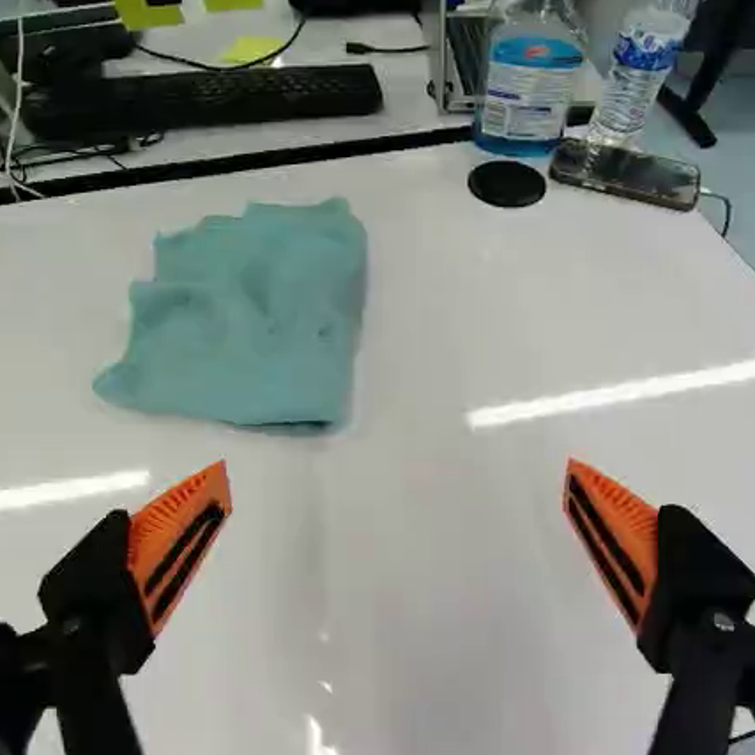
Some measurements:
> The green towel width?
Just about 20.0 cm.
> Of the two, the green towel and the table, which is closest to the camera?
Pretty sure it's the table.
